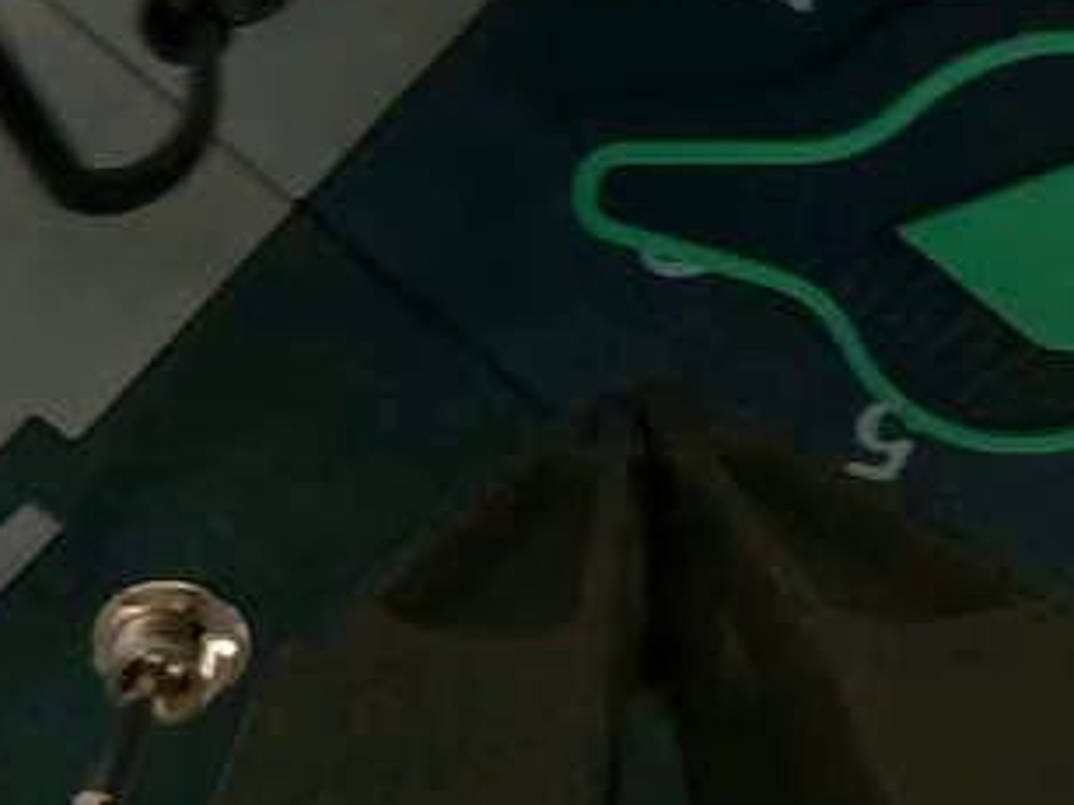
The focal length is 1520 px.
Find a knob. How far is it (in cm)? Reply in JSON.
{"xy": [1019, 253], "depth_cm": 13.8}
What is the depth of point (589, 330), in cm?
16.1
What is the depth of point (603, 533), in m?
0.102
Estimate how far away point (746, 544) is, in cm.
9.9
